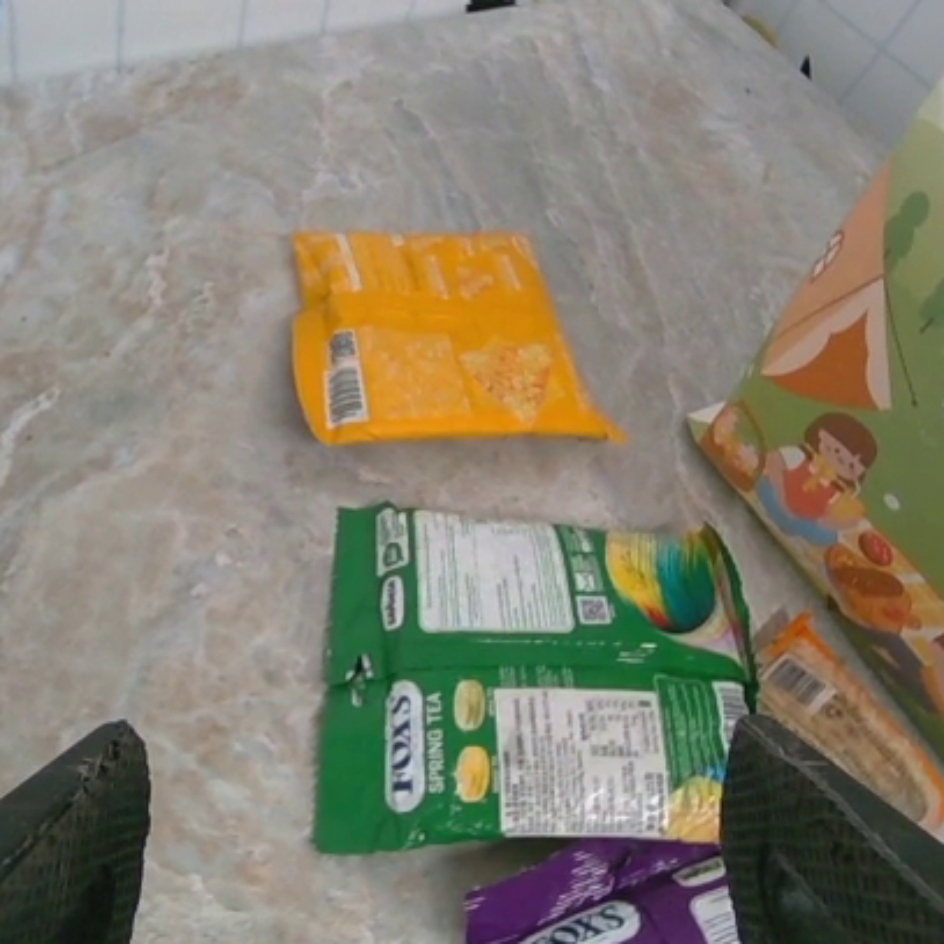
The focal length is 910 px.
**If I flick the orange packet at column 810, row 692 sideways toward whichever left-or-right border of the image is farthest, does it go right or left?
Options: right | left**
left

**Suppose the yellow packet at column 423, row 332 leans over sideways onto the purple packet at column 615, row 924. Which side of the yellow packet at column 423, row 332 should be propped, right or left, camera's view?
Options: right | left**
right

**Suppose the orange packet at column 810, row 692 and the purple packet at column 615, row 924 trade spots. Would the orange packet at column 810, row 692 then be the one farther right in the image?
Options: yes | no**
no

